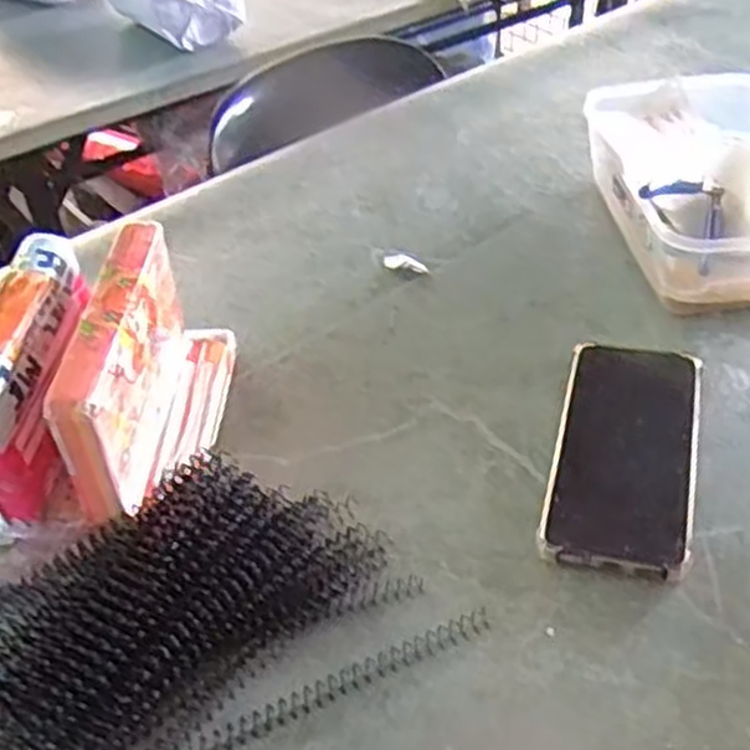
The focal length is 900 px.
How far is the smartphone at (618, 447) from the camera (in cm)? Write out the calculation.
Edges: (618, 346), (620, 570)
Actual span parallel to the image plane ~ 13.3 cm
Span in pixels = sqrt((620 - 618)**2 + (570 - 346)**2) = 224 px
Depth = focal length * actual span / span in pixels = 900 * 13.3 / 224 = 53.4 cm
